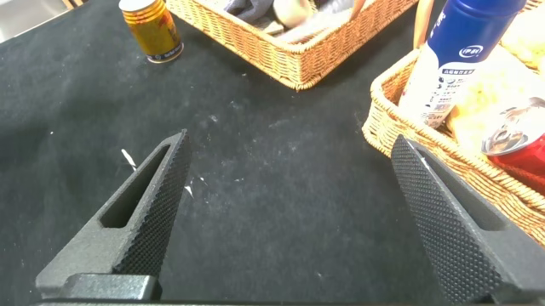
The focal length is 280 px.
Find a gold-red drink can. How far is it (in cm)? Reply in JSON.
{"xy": [146, 14], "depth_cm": 39.7}
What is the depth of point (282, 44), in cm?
33.6
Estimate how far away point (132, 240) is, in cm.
7.6
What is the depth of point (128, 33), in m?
0.53
